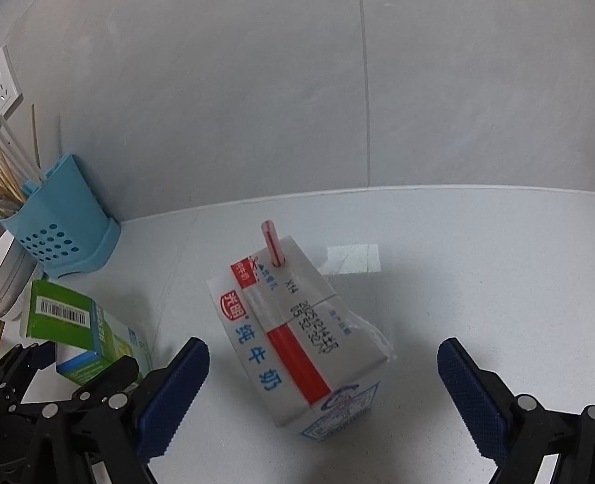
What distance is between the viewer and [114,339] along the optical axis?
0.167 meters

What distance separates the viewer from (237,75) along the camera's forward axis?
0.208 metres

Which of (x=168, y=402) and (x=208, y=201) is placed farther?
(x=208, y=201)

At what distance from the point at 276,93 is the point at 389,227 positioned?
15.7cm

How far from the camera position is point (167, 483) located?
0.134 meters

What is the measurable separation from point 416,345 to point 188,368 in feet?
0.502

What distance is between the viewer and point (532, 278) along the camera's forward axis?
18.5cm

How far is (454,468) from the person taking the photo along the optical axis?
0.373 ft

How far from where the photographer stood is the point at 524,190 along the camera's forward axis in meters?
0.254

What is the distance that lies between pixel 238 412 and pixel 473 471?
165 mm

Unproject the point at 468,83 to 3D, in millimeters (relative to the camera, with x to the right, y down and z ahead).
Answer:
(144, -143, 187)

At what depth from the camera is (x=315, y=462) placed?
0.453 ft

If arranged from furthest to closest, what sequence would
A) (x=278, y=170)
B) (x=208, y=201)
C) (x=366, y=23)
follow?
(x=208, y=201), (x=278, y=170), (x=366, y=23)

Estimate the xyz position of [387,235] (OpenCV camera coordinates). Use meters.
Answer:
(0.080, -0.006, 0.246)

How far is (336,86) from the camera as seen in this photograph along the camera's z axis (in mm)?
212

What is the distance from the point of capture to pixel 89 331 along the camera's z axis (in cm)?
14.1

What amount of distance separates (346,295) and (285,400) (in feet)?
0.480

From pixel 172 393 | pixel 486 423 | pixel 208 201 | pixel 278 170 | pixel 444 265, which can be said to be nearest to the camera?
pixel 486 423

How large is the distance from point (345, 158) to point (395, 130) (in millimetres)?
55

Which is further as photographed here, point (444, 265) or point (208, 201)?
point (208, 201)

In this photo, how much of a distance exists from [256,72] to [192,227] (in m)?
0.178

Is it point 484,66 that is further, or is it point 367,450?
point 484,66

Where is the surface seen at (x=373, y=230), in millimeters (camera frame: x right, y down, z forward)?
(69, -11, 253)
